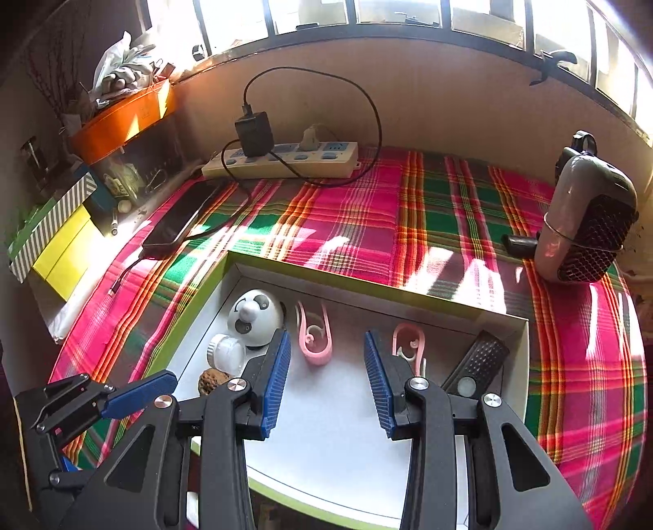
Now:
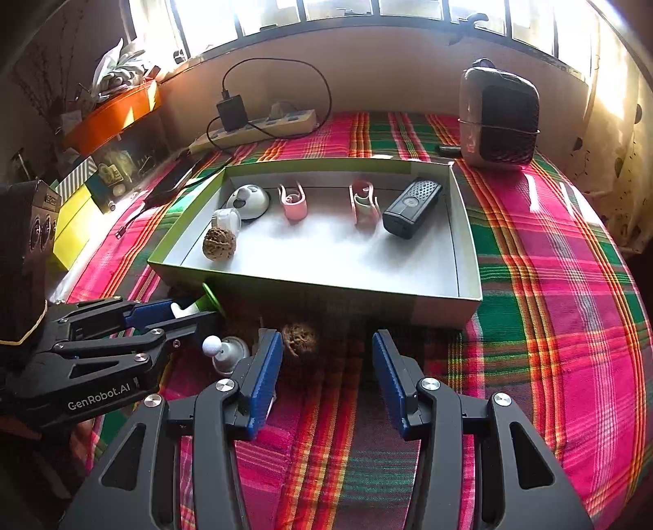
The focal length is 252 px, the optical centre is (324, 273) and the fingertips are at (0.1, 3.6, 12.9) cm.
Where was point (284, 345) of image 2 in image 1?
out of view
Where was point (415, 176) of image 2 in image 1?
[480, 328]
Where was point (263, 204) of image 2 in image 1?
[274, 325]
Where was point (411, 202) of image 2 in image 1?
[467, 388]
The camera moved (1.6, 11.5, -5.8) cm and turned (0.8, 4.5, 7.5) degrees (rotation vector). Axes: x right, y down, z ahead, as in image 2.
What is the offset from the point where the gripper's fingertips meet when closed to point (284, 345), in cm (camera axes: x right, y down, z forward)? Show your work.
In image 1: out of view, so can't triangulate
Depth by eye: about 13.0 cm
Right of the camera: about -2.2 cm
Down from the camera: about 3.9 cm
Offset = (right, down, depth) - fingertips = (-2.2, 3.9, 13.0) - (0.1, 3.6, 12.9) = (-2.3, 0.3, 0.1) cm
Would closing now pinch that exact spot? maybe
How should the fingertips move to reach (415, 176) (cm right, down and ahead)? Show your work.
In image 1: (480, 328)
Lens distortion: too large to triangulate
Depth by eye: about 21.3 cm
Right of the camera: about 8.5 cm
Down from the camera: about -9.1 cm
Offset = (right, down, depth) - fingertips = (8.5, -9.1, 21.3) - (0.1, 3.6, 12.9) = (8.4, -12.7, 8.4) cm
Would closing now pinch that exact spot? no
